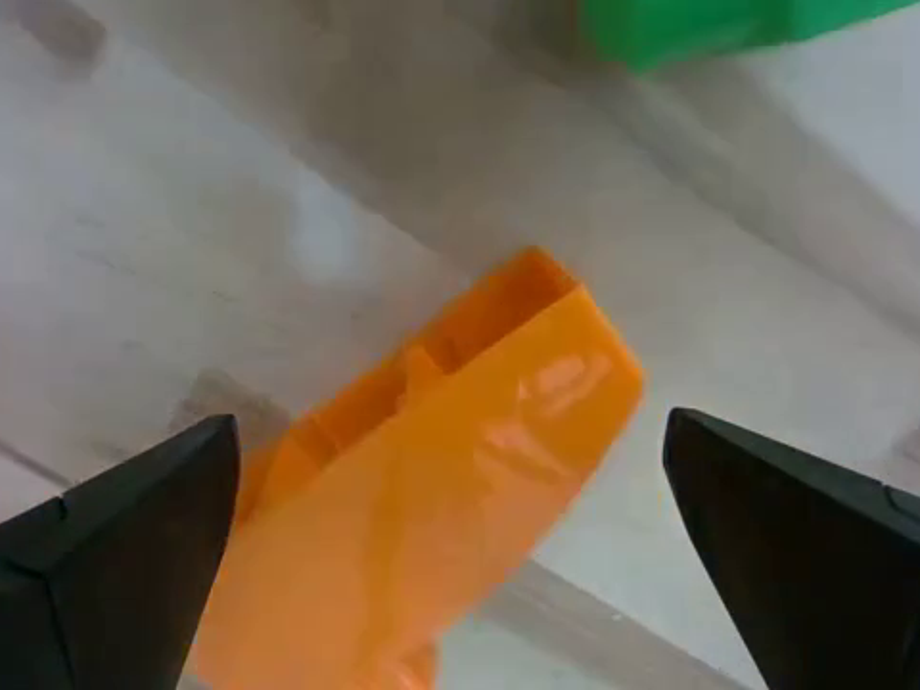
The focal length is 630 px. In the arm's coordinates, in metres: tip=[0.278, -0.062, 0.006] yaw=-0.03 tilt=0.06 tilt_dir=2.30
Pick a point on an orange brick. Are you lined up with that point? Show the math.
Orange brick: pixel (432, 460)
Spot straight below the gripper: (469, 446)
Offset right in the image ≈ -0.006 m
Offset up in the image ≈ 0.000 m
Image right, in the arm's axes = (cos(yaw), sin(yaw)) = (cos(-0.03), sin(-0.03)) = (1.000, -0.030)
Image up, in the arm's axes = (-sin(yaw), cos(yaw)) = (0.030, 1.000)
Move = offset right · image right + offset up · image up = -0.006 · (1.000, -0.030) + 0.000 · (0.030, 1.000) = (-0.006, 0.000) m
Goal = tip + move = (0.278, -0.062) + (-0.006, 0.000) = (0.272, -0.062) m
Length of the move = √((-0.006)² + 0.000²) = 0.006 m
Lined up (within 0.02 m)? 0.006 < 0.02, so yes
